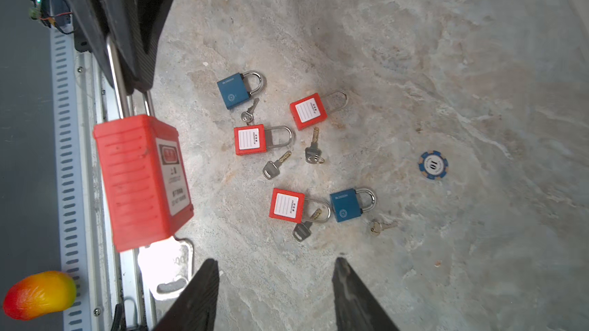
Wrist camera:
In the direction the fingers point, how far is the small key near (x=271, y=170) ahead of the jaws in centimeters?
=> 24 cm
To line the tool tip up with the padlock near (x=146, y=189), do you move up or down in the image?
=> Up
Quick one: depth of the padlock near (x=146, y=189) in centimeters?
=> 9 cm
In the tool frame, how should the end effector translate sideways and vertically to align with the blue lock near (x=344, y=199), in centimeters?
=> Right by 11 cm; down by 13 cm
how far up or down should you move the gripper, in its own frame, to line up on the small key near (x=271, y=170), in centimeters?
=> Down by 11 cm
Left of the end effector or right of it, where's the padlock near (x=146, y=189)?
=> Left
